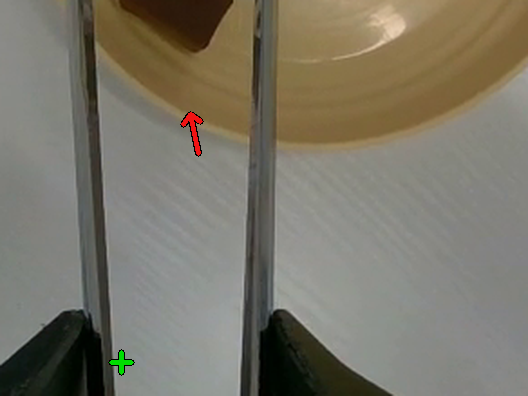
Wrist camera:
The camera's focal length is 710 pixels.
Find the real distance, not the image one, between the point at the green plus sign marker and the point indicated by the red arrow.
Approximately 0.106 metres

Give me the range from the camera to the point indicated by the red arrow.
Approximately 0.241 metres

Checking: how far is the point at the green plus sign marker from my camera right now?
Approximately 0.276 metres

